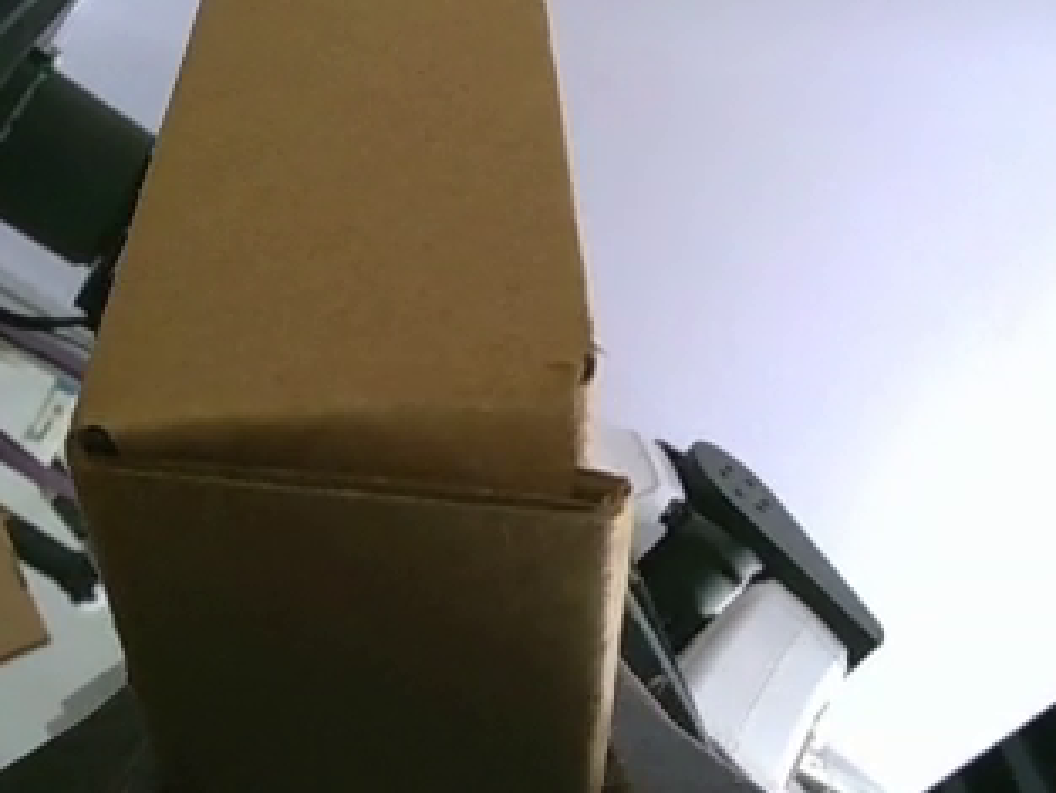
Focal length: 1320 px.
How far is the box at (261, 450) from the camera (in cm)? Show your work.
Real span ≈ 2.9 cm
Opposite edges: (79, 479), (586, 401)
Span in the image = √((586 - 79)² + (479 - 401)²) = 513 px
Depth = focal length × real span / span in the image = 1320 × 2.9 / 513 = 7.5 cm
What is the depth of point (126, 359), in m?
0.077
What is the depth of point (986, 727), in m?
1.092
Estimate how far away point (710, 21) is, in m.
0.775
